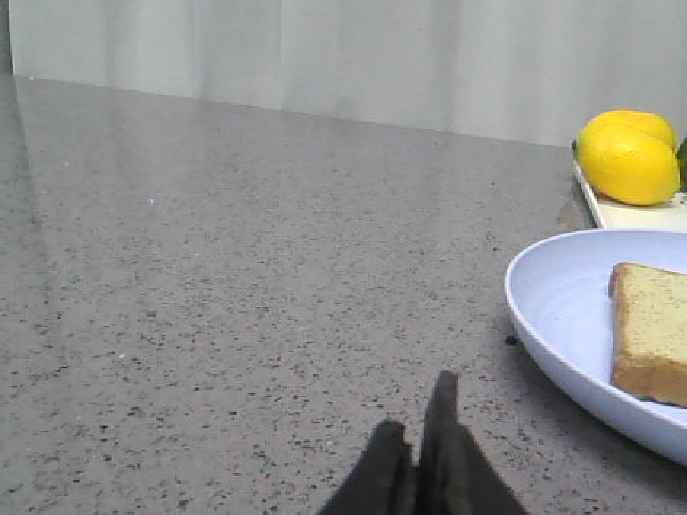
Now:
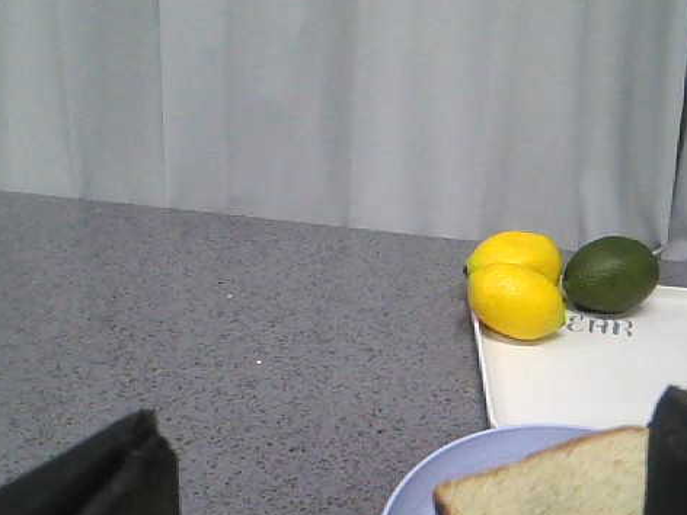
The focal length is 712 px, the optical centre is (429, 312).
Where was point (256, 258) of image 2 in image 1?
[365, 143]
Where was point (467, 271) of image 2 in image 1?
[577, 143]
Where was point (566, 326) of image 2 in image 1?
[679, 201]
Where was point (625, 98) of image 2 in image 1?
out of view
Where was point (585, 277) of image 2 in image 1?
out of view
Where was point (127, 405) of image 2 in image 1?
[254, 213]
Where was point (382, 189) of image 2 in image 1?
[486, 93]
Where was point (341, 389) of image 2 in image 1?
[454, 222]
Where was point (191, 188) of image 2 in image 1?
[302, 89]
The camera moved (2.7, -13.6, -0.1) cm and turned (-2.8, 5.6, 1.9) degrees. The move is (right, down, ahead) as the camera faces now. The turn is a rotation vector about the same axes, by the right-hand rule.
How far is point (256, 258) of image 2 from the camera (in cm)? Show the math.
In image 1: (365, 143)
Lens distortion: small
With the camera's turn undone = (365, 143) rotated by (2.8, -5.6, -1.9) degrees = (286, 107)
Shift in y = 107 - 258 = -151 px
Pixels from centre = 107 - 312 = -205 px
Depth = (focal length * move down - pixels from centre * move ahead) / shift = (712 * (-13.6) - (-205) * (-0.1)) / (-151) = (-9683.2 - 20.5) / (-151) = -9703.7 / (-151) = 64.3 cm
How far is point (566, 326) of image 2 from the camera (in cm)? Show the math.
In image 1: (679, 201)
Lens distortion: small
With the camera's turn undone = (679, 201) rotated by (2.8, -5.6, -1.9) degrees = (601, 162)
Shift in y = 162 - 326 = -164 px
Pixels from centre = 162 - 312 = -150 px
Depth = (focal length * move down - pixels from centre * move ahead) / shift = (712 * (-13.6) - (-150) * (-0.1)) / (-164) = (-9683.2 - 15) / (-164) = -9698.2 / (-164) = 59.1 cm
